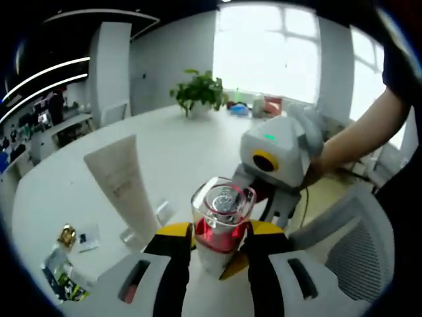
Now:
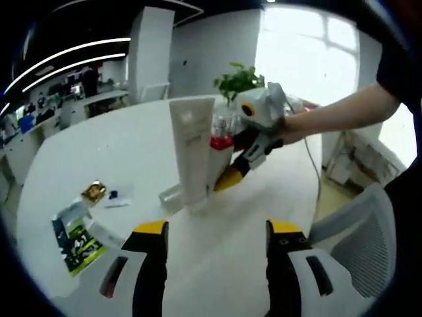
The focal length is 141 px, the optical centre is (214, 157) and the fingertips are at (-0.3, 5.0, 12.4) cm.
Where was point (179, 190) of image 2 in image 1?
[133, 231]
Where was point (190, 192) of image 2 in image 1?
[142, 233]
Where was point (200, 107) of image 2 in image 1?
[120, 150]
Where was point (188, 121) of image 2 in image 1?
[111, 169]
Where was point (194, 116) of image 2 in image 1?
[117, 163]
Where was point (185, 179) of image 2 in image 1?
[132, 224]
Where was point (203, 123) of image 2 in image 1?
[129, 167]
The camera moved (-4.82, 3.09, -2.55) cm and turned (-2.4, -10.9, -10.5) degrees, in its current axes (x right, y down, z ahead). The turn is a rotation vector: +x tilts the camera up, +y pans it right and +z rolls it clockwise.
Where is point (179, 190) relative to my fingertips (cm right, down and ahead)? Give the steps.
In image 1: (133, 231)
Lens distortion: too large to triangulate
Depth ≈ 24.2 cm
Right of the camera ≈ -6.3 cm
Down from the camera ≈ 5.7 cm
From the fingertips = (right, down, depth) − fingertips = (-6.3, 5.7, 24.2) − (-0.3, 5.0, 12.4) = (-6.0, 0.7, 11.8) cm
If I closed now, would that point be between the fingertips? no
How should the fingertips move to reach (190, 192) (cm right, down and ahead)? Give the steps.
In image 1: (142, 233)
Lens distortion: too large to triangulate
Depth ≈ 20.3 cm
Right of the camera ≈ -3.6 cm
Down from the camera ≈ 5.1 cm
From the fingertips = (right, down, depth) − fingertips = (-3.6, 5.1, 20.3) − (-0.3, 5.0, 12.4) = (-3.3, 0.1, 7.9) cm
If I closed now, would that point be between the fingertips? no
